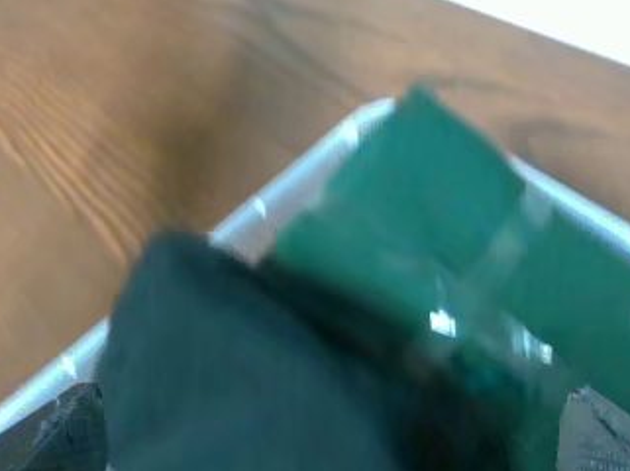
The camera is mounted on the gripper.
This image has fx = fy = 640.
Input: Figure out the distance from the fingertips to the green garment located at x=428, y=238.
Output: 15.0cm
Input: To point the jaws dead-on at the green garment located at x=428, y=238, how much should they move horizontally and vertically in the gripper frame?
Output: 3.5cm right; 3.9cm down
